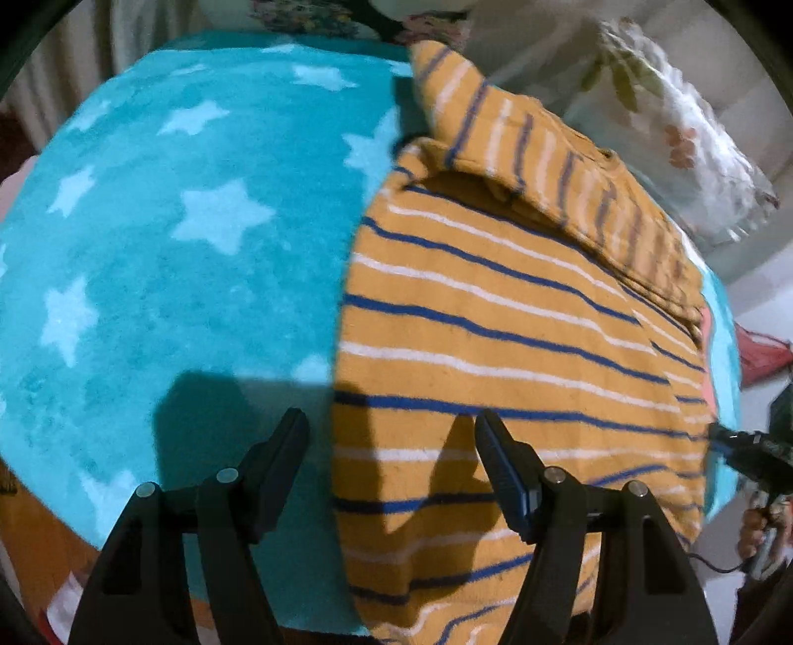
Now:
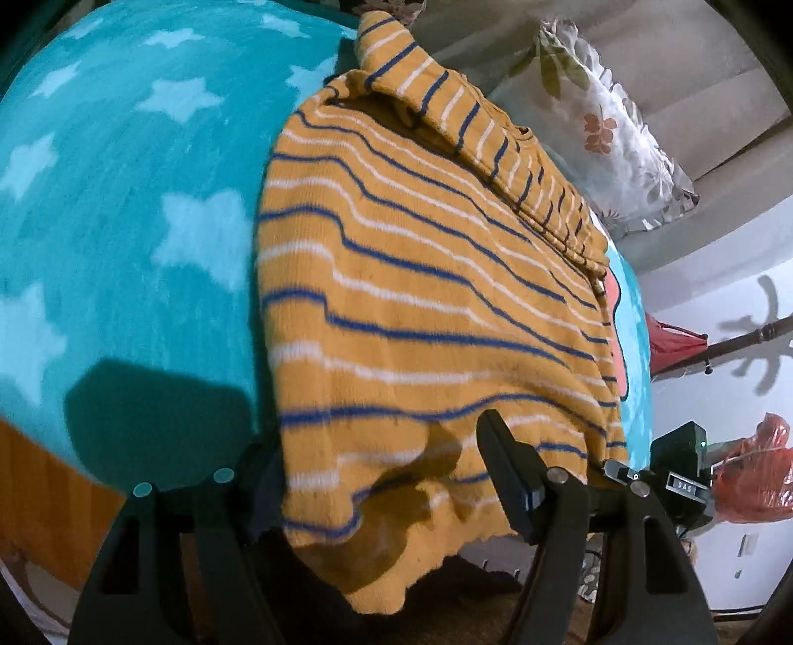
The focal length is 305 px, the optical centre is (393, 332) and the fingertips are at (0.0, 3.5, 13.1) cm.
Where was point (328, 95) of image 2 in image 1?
[401, 183]
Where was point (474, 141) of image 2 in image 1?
[574, 206]
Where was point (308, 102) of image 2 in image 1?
[377, 200]
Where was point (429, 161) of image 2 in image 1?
[532, 247]
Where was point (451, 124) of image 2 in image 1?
[549, 193]
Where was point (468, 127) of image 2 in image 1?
[566, 190]
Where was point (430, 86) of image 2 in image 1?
[516, 141]
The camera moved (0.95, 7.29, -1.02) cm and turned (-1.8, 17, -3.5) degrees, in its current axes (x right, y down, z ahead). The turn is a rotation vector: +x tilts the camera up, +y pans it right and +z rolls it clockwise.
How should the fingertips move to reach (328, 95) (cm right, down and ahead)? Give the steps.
Same point in image 1: (401, 183)
Lens distortion: too large to triangulate
Depth by eye ≈ 16.0 cm
Right of the camera ≈ -4.4 cm
Down from the camera ≈ -16.3 cm
From the fingertips = (right, down, depth) - fingertips = (-4.4, -16.3, 16.0) - (0.0, 3.5, 13.1) = (-4.4, -19.8, 2.9) cm
Would the fingertips close on that exact spot? no
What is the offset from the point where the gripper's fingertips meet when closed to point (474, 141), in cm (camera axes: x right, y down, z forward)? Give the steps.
Same point in image 1: (574, 206)
Lens distortion: too large to triangulate
Depth by eye ≈ 21.6 cm
Right of the camera ≈ 6.9 cm
Down from the camera ≈ -16.2 cm
From the fingertips = (right, down, depth) - fingertips = (6.9, -16.2, 21.6) - (0.0, 3.5, 13.1) = (6.9, -19.7, 8.5) cm
Would the fingertips close on that exact spot? no
